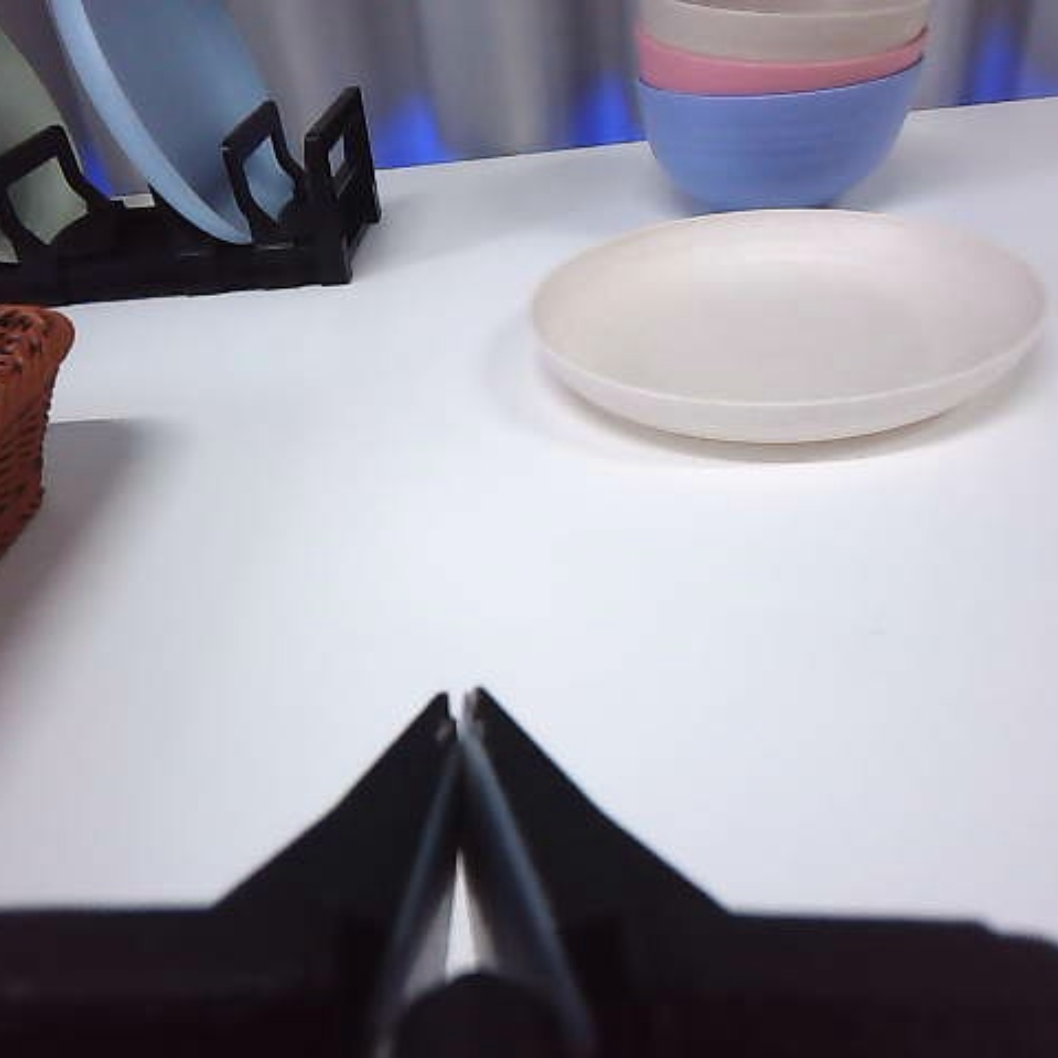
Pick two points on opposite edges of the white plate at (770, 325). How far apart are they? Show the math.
Physical size ≈ 19.3 cm
Opposite edges: (536, 326), (1041, 326)
Apparent size = 1041 - 536 = 505 px
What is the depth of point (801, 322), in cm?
44.5
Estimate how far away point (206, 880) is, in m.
0.243
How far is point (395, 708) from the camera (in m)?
0.283
